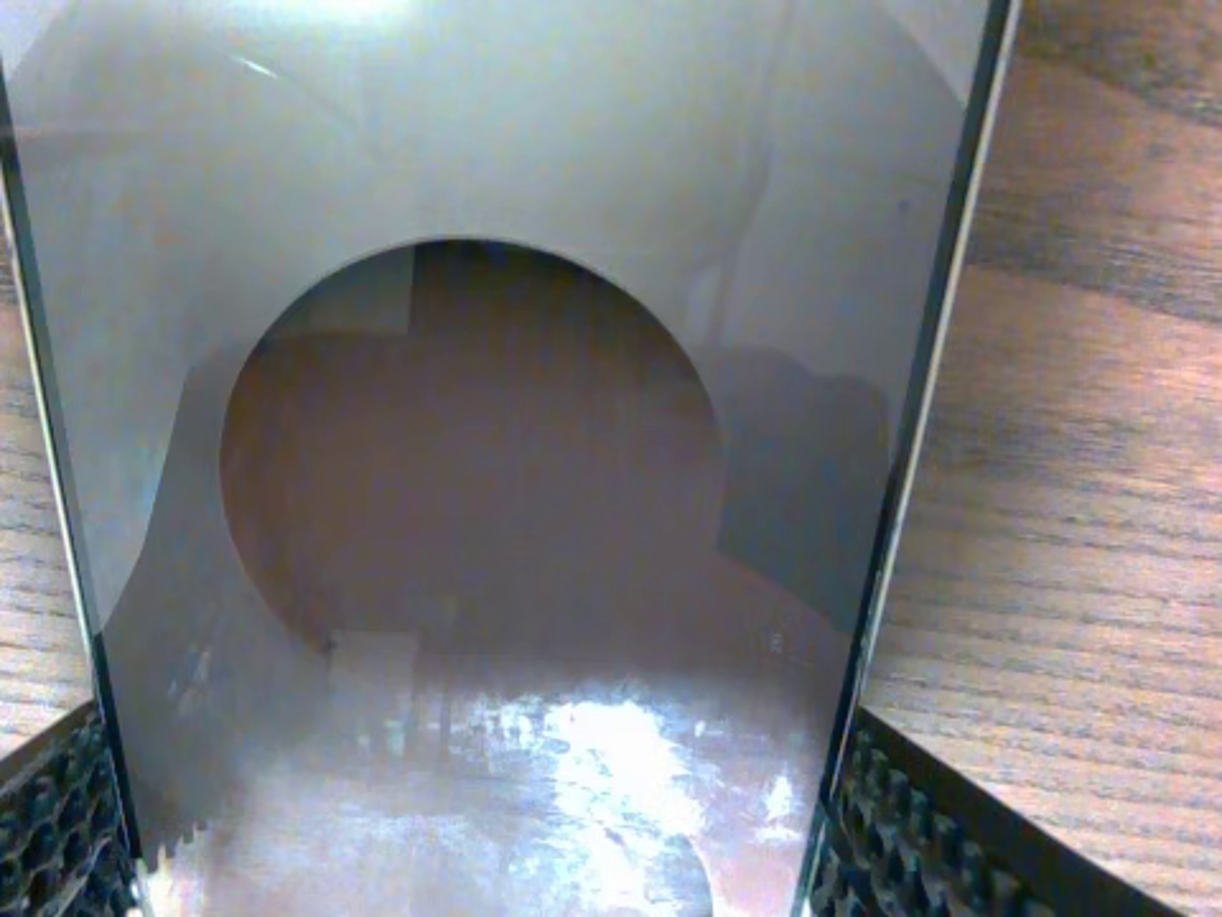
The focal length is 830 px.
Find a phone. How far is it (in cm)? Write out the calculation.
Pixel: (484, 268)
Edge pixels: (52, 457), (915, 457)
Size in pixels = 915 - 52 = 863 px
True size: about 7.9 cm
Depth = focal length * true size / size in pixels = 830 * 7.9 / 863 = 7.6 cm
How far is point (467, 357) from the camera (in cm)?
7.2
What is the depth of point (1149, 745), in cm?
9.7
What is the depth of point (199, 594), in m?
0.080
